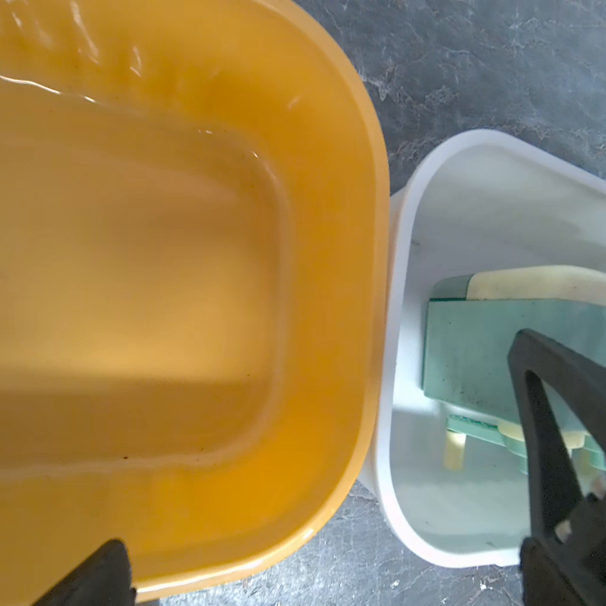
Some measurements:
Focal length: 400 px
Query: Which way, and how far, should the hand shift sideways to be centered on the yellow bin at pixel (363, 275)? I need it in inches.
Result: right by 0.6 inches
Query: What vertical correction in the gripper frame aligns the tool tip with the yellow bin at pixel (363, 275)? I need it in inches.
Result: up by 1.8 inches
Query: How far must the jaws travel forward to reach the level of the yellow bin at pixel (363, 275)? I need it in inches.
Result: 2.8 inches
